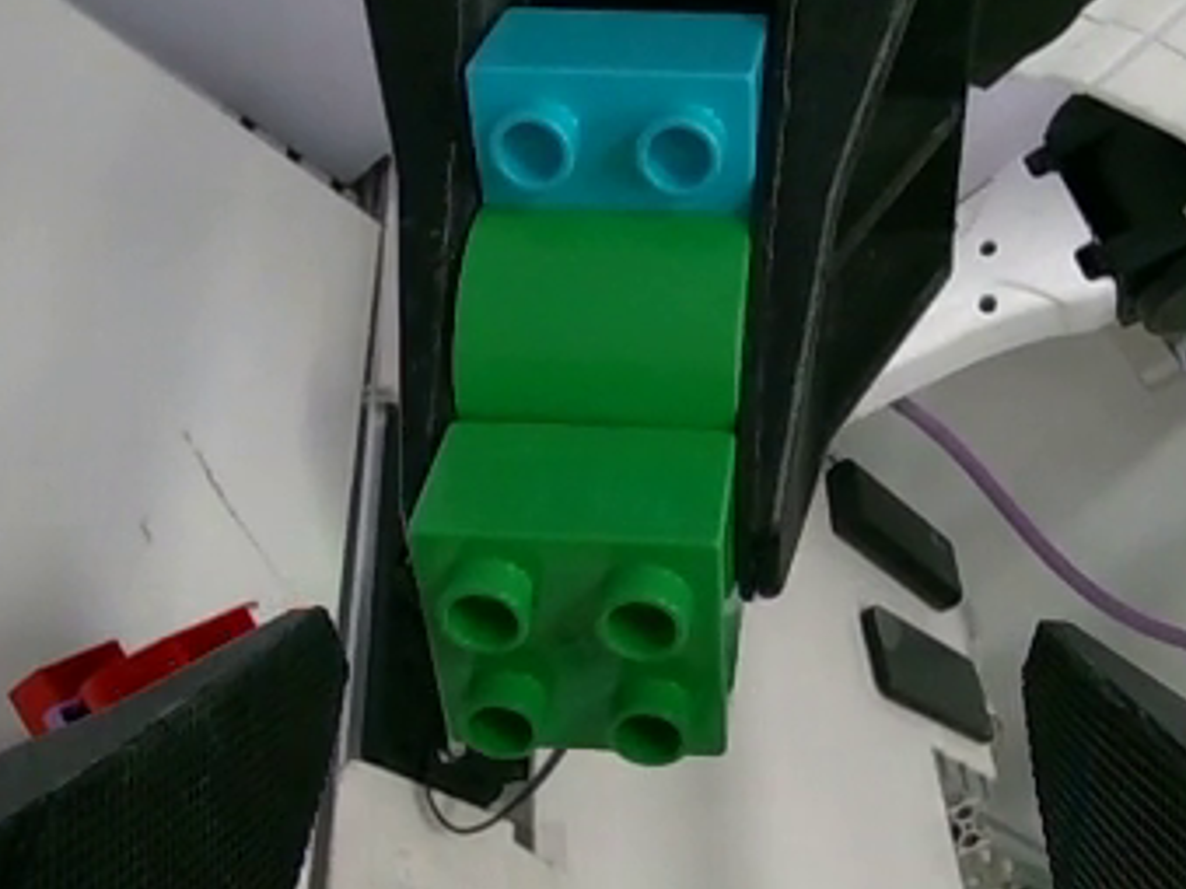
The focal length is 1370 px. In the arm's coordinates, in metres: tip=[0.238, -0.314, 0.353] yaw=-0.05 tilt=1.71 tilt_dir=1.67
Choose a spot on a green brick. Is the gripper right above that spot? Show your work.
Green brick: pixel (589, 313)
Going straight down, the gripper lands at: (675, 640)
Gap right in the picture ≈ -0.028 m
Gap up in the picture ≈ 0.020 m
Picture right, in the arm's axes = (cos(yaw), sin(yaw)) = (cos(-0.05), sin(-0.05)) = (0.999, -0.050)
Picture up, in the arm's axes = (-sin(yaw), cos(yaw)) = (0.050, 0.999)
Move = gap right · picture right + gap up · picture up = -0.028 · (0.999, -0.050) + 0.020 · (0.050, 0.999) = (-0.027, 0.021) m
New position = tip + move = (0.238, -0.314) + (-0.027, 0.021) = (0.211, -0.293) m
Length of the move = √((-0.027)² + 0.021²) = 0.034 m
Lined up (within 0.02 m)? 0.034 ≥ 0.02, so no
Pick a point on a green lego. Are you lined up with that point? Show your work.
Green lego: pixel (568, 547)
Going straight down, the gripper lands at: (675, 640)
Gap right in the picture ≈ -0.020 m
Gap up in the picture ≈ -0.005 m, ignoring height (the point only appears above the landing spot because of the viewpoint)
Picture right, in the arm's axes = (cos(yaw), sin(yaw)) = (cos(-0.05), sin(-0.05)) = (0.999, -0.050)
Picture up, in the arm's axes = (-sin(yaw), cos(yaw)) = (0.050, 0.999)
Move = gap right · picture right + gap up · picture up = -0.020 · (0.999, -0.050) + (-0.005) · (0.050, 0.999) = (-0.020, -0.004) m
New position = tip + move = (0.238, -0.314) + (-0.020, -0.004) = (0.218, -0.318) m
Length of the move = √((-0.020)² + (-0.004)²) = 0.02040 m
Lined up (within 0.02 m)? 0.02040 ≥ 0.02, so no
